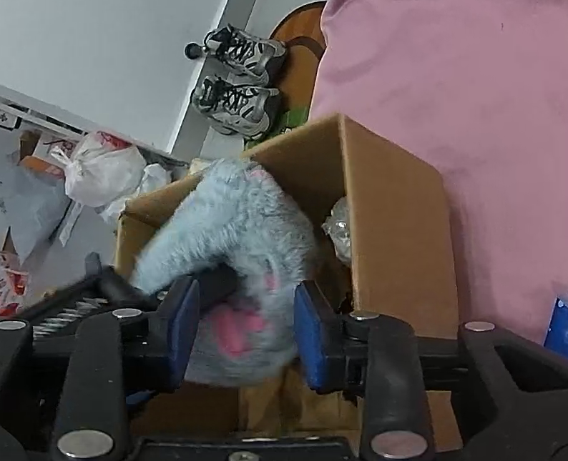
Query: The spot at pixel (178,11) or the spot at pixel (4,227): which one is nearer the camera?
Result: spot at pixel (178,11)
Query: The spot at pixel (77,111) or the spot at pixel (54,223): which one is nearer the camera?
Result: spot at pixel (77,111)
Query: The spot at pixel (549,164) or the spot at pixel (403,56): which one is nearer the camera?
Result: spot at pixel (549,164)
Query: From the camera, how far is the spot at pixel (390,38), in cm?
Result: 29.2
